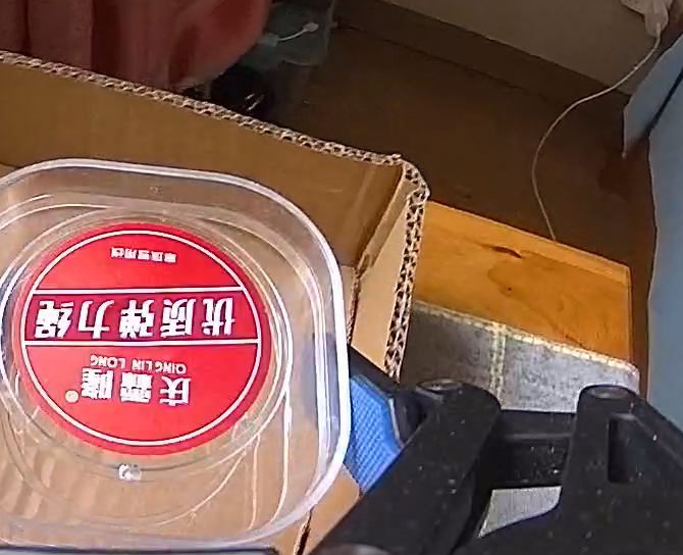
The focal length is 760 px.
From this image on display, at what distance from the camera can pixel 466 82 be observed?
4.412 feet

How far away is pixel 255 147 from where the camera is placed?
0.919ft

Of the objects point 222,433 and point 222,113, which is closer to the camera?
point 222,433

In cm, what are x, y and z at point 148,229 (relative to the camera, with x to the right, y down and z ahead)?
(-3.2, -0.8, 12.2)

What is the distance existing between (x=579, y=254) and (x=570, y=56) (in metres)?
1.07

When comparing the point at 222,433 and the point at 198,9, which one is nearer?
the point at 222,433

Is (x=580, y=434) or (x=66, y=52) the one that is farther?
(x=66, y=52)

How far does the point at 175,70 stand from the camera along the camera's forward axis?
972 millimetres

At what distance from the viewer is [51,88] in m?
0.27

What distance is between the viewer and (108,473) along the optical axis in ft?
0.35

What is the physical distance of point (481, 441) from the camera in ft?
0.29

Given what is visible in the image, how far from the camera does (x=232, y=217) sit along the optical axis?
0.13m

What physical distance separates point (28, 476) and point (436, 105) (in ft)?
4.07

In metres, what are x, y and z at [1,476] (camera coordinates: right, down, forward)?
(-0.048, 0.031, 0.102)

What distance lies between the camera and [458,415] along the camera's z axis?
3.77 inches

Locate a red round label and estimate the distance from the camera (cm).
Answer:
(141, 336), 11.3 cm

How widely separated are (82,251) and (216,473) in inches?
1.64

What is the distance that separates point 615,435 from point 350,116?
115.4 centimetres
